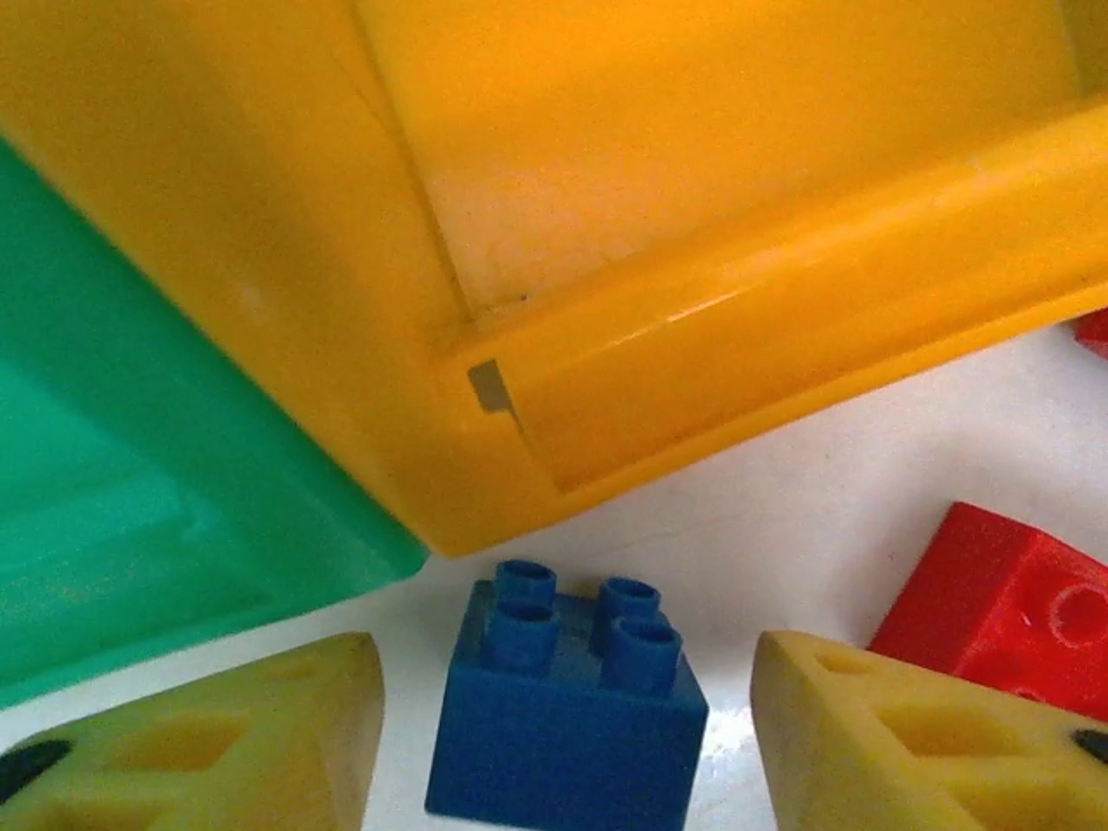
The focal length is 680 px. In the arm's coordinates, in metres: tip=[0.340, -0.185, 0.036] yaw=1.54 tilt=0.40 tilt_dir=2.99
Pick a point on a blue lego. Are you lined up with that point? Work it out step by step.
Blue lego: pixel (575, 708)
Going straight down, the gripper lands at: (566, 667)
Offset right in the picture: about 0.000 m
Offset up in the picture: about 0.001 m
Picture right, in the arm's axes = (cos(yaw), sin(yaw)) = (cos(1.54), sin(1.54)) = (0.031, 1.000)
Picture up, in the arm's axes = (-sin(yaw), cos(yaw)) = (-1.000, 0.031)
Move = offset right * picture right + offset up * picture up = 0.000 * (0.031, 1.000) + 0.001 * (-1.000, 0.031) = (-0.001, 0.000) m
Goal = tip + move = (0.340, -0.185) + (-0.001, 0.000) = (0.339, -0.185) m
Distance to move = sqrt((-0.001)^2 + 0.000^2) = 0.001 m
Lined up (within 0.02 m)? 0.001 < 0.02, so yes
